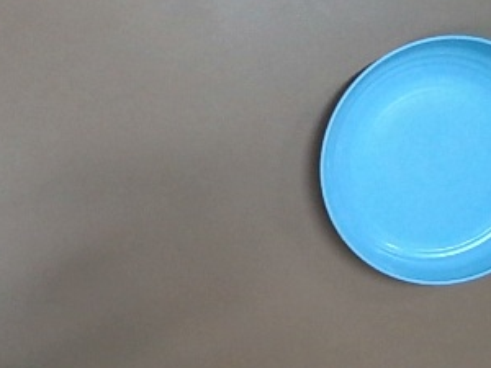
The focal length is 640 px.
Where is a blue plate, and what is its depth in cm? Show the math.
Location: (445, 156)
Edges: (445, 36), (445, 283)
Span in pixels = 283 - 36 = 247 px
Actual span ≈ 19.7 cm
Depth = focal length * actual span / span in pixels = 640 * 19.7 / 247 = 51.0 cm
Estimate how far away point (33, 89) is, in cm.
51.0
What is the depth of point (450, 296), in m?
0.54
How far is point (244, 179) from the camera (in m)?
0.52
